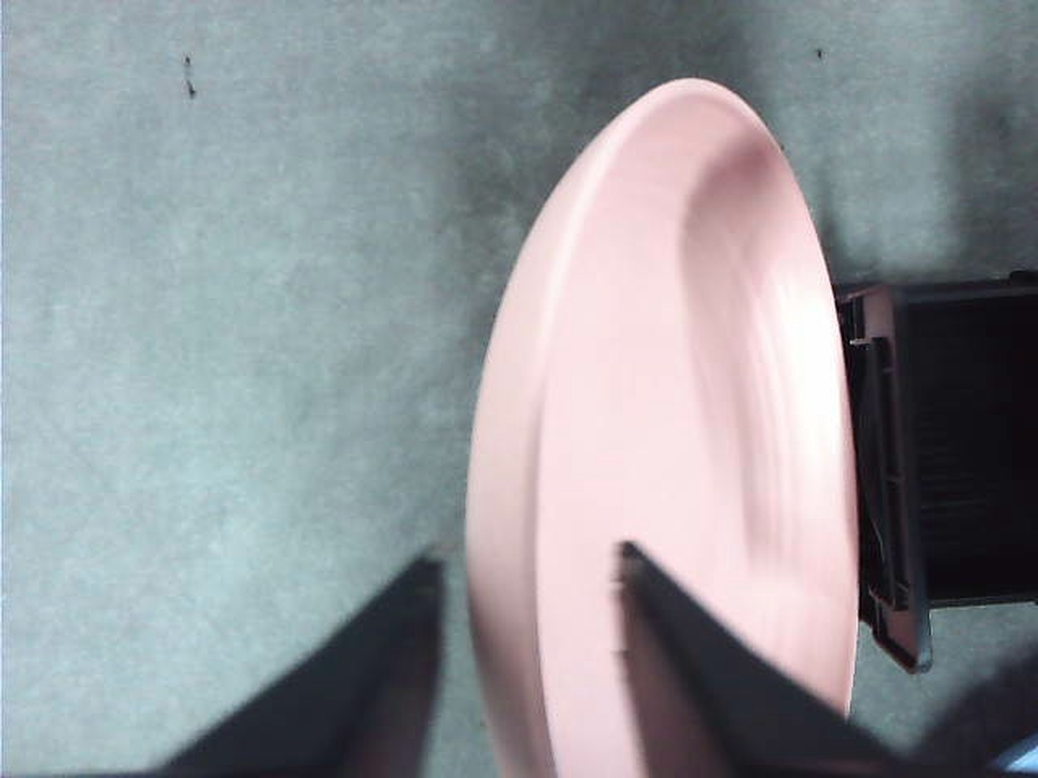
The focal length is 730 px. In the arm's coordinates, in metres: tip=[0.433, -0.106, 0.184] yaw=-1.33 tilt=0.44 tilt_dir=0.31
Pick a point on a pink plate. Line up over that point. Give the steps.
Pink plate: at (681, 406)
Going straight down, the gripper lands at: (537, 567)
Error right in the picture ≈ 0.040 m
Error up in the picture ≈ 0.032 m
Picture right, in the arm's axes = (cos(yaw), sin(yaw)) = (cos(-1.33), sin(-1.33)) = (0.238, -0.971)
Picture up, in the arm's axes = (-sin(yaw), cos(yaw)) = (0.971, 0.238)
Move = error right × picture right + error up × picture up = 0.040 × (0.238, -0.971) + 0.032 × (0.971, 0.238) = (0.041, -0.031) m
New position = tip + move = (0.433, -0.106) + (0.041, -0.031) = (0.474, -0.137) m
Distance to move = √(0.041² + (-0.031)²) = 0.051 m
Lined up already (within 0.02 m)? 0.051 ≥ 0.02, so no
